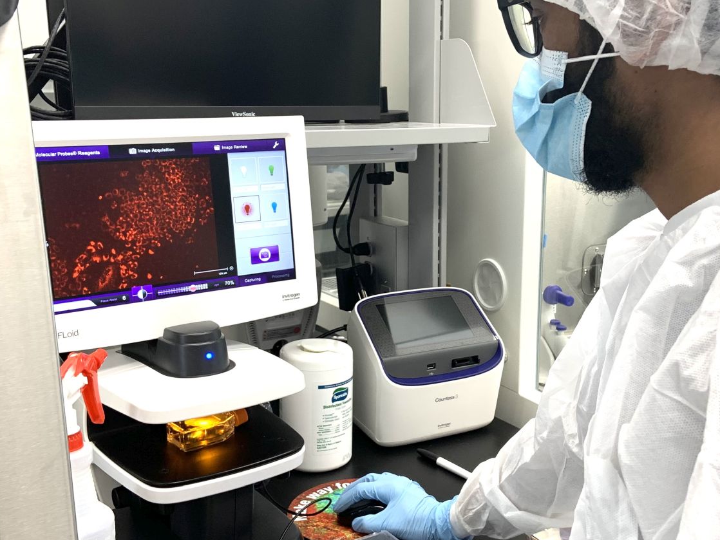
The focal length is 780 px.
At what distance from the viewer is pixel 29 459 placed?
1.51 feet

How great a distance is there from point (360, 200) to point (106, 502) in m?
0.93

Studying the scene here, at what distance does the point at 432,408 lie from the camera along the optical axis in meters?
1.41

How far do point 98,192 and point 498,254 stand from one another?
2.75 ft

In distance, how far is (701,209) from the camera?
0.80 metres

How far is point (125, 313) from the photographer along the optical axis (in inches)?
43.5

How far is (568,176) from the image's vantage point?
3.33ft

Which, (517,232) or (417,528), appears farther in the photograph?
(517,232)

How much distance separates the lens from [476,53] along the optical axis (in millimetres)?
1601

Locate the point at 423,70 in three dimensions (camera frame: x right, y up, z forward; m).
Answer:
(0.13, 0.41, 1.61)

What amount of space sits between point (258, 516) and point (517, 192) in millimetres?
801

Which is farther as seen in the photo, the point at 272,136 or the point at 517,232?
the point at 517,232

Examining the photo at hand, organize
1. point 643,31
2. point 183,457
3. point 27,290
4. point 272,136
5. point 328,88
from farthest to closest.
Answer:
point 328,88
point 272,136
point 183,457
point 643,31
point 27,290

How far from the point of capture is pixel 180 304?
1151 mm

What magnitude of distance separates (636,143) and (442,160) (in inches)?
30.0

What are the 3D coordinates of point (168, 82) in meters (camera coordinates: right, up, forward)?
(-0.31, 0.31, 1.29)

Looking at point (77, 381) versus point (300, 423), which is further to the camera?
point (300, 423)

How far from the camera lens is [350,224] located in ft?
6.09

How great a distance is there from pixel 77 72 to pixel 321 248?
79cm

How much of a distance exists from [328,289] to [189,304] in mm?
720

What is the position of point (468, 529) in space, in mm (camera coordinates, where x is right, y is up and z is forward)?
(153, -365, 1092)

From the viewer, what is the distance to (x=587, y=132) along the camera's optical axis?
938 millimetres

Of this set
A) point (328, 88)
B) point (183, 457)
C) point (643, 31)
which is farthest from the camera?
point (328, 88)
